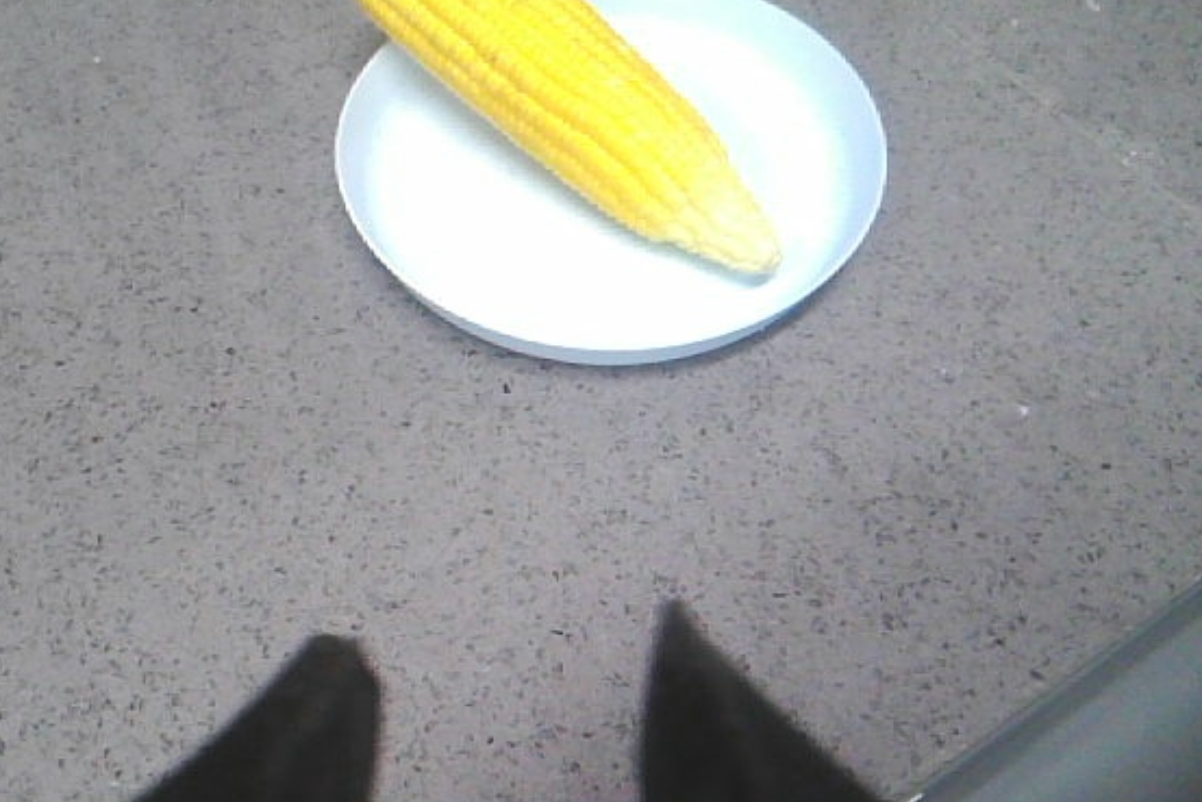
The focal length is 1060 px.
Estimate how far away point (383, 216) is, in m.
0.35
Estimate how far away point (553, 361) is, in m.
0.34
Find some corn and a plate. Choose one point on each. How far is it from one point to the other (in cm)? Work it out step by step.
Corn: at (533, 59), depth ≈ 33.8 cm
Plate: at (474, 227), depth ≈ 36.2 cm
Difference across the image ≈ 5.1 cm
Depth difference = 36.2 − 33.8 = 2.4 cm
Distance = √(difference across the image² + depth difference²) = √(5.1² + 2.4²) = 5.6 cm
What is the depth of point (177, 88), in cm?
40.7
